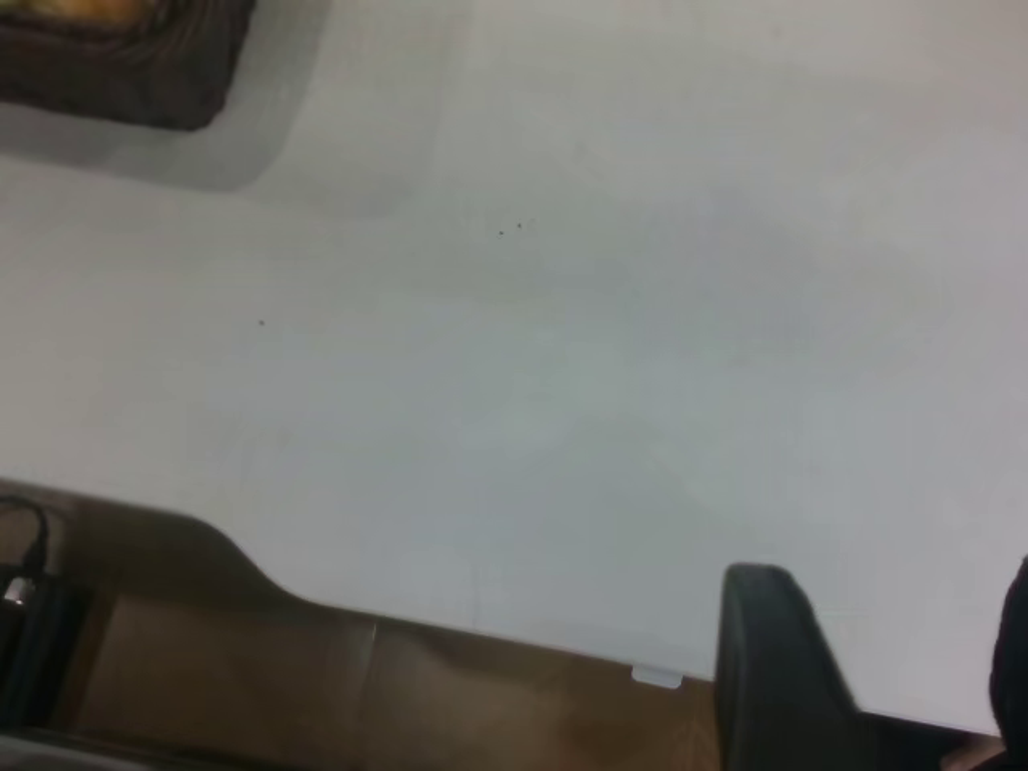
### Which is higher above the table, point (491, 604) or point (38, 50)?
point (38, 50)

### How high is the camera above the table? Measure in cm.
40.4cm

